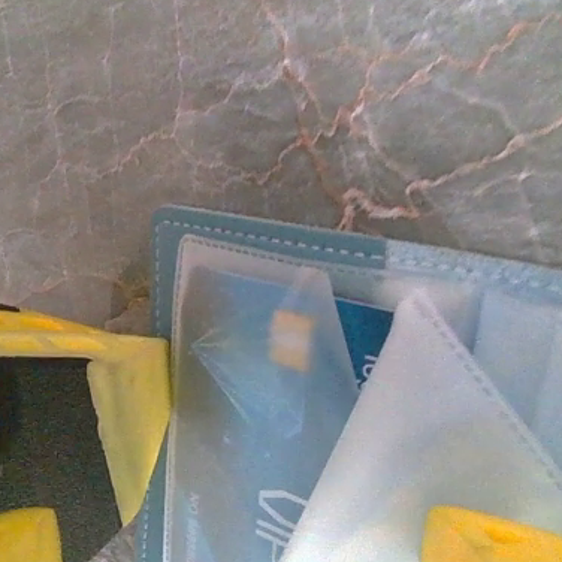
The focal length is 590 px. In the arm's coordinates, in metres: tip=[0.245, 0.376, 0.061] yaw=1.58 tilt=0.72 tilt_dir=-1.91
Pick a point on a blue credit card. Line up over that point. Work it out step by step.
Blue credit card: at (257, 423)
Spot straight below the gripper: (328, 468)
Error right in the image ≈ -0.022 m
Error up in the image ≈ 0.001 m
Image right, in the arm's axes = (cos(yaw), sin(yaw)) = (cos(1.58), sin(1.58)) = (-0.009, 1.000)
Image up, in the arm's axes = (-sin(yaw), cos(yaw)) = (-1.000, -0.009)
Move = error right × image right + error up × image up = -0.022 × (-0.009, 1.000) + 0.001 × (-1.000, -0.009) = (-0.001, -0.022) m
Goal = tip + move = (0.245, 0.376) + (-0.001, -0.022) = (0.244, 0.354) m
Distance to move = √((-0.001)² + (-0.022)²) = 0.022 m
Lined up before the move (within 0.02 m)? 0.022 ≥ 0.02, so no
